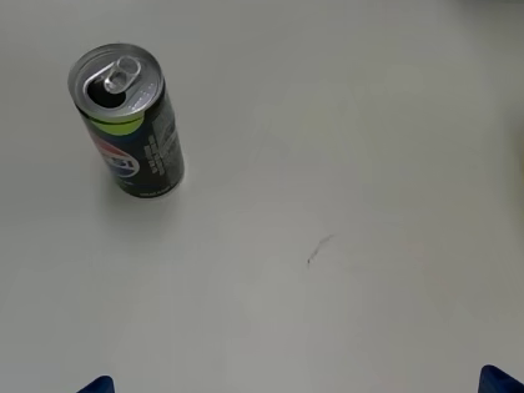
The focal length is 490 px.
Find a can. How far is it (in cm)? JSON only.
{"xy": [125, 102], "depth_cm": 26.8}
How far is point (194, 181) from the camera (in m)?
0.364
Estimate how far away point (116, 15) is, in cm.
41.2
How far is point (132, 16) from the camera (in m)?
0.413
